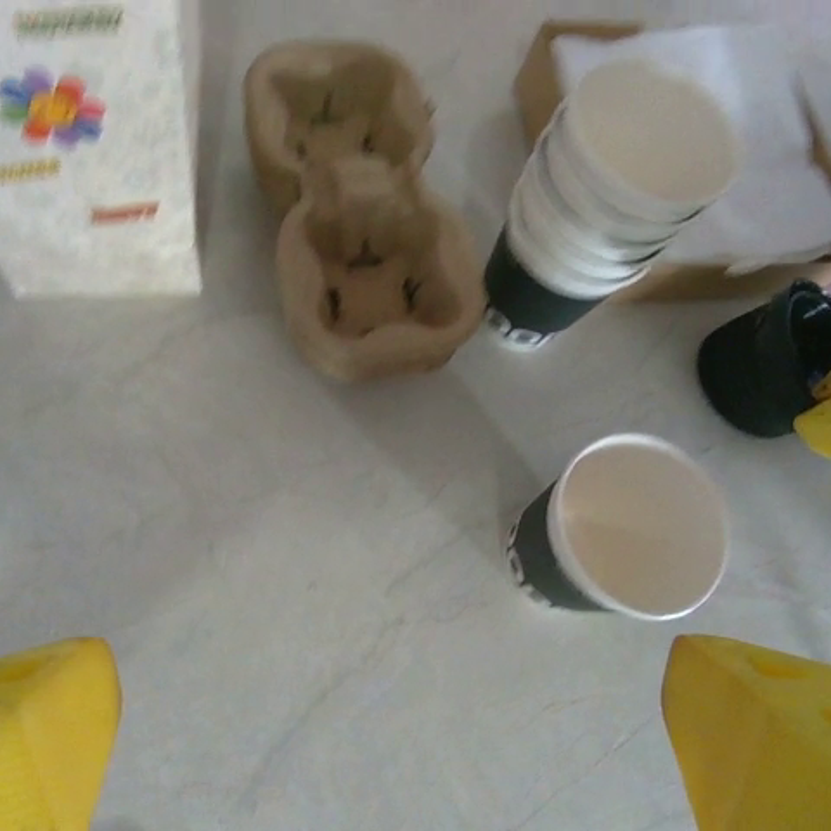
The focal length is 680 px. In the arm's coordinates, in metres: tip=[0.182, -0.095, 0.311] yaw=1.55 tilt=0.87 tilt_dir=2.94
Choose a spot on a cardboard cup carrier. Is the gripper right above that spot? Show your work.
Cardboard cup carrier: at (362, 243)
Spot straight below the gripper: (268, 694)
Offset right in the picture ~ 0.037 m
Offset up in the picture ~ 0.250 m
Picture right, in the arm's axes = (cos(yaw), sin(yaw)) = (cos(1.55), sin(1.55)) = (0.021, 1.000)
Picture up, in the arm's axes = (-sin(yaw), cos(yaw)) = (-1.000, 0.021)
Move = offset right * picture right + offset up * picture up = 0.037 * (0.021, 1.000) + 0.250 * (-1.000, 0.021) = (-0.249, 0.042) m
Target = tip + move = (0.182, -0.095) + (-0.249, 0.042) = (-0.067, -0.053) m
Distance to move = sqrt((-0.249)**2 + 0.042**2) = 0.253 m
Lined up (within 0.02 m)? 0.253 >= 0.02, so no
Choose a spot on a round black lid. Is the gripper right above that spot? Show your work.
Round black lid: at (759, 355)
Spot straight below the gripper: (268, 694)
Offset right in the picture ~ 0.213 m
Offset up in the picture ~ 0.146 m
Picture right, in the arm's axes = (cos(yaw), sin(yaw)) = (cos(1.55), sin(1.55)) = (0.021, 1.000)
Picture up, in the arm's axes = (-sin(yaw), cos(yaw)) = (-1.000, 0.021)
Move = offset right * picture right + offset up * picture up = 0.213 * (0.021, 1.000) + 0.146 * (-1.000, 0.021) = (-0.142, 0.216) m
Target = tip + move = (0.182, -0.095) + (-0.142, 0.216) = (0.040, 0.121) m
Distance to move = sqrt((-0.142)**2 + 0.216**2) = 0.258 m
Lined up (within 0.02 m)? 0.258 >= 0.02, so no
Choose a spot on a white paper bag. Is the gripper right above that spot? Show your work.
White paper bag: at (51, 141)
Spot straight below the gripper: (268, 694)
Offset right in the picture ~ -0.117 m
Offset up in the picture ~ 0.225 m
Picture right, in the arm's axes = (cos(yaw), sin(yaw)) = (cos(1.55), sin(1.55)) = (0.021, 1.000)
Picture up, in the arm's axes = (-sin(yaw), cos(yaw)) = (-1.000, 0.021)
Move = offset right * picture right + offset up * picture up = -0.117 * (0.021, 1.000) + 0.225 * (-1.000, 0.021) = (-0.227, -0.112) m
Target = tip + move = (0.182, -0.095) + (-0.227, -0.112) = (-0.045, -0.207) m
Distance to move = sqrt((-0.227)**2 + (-0.112)**2) = 0.253 m
Lined up (within 0.02 m)? 0.253 >= 0.02, so no
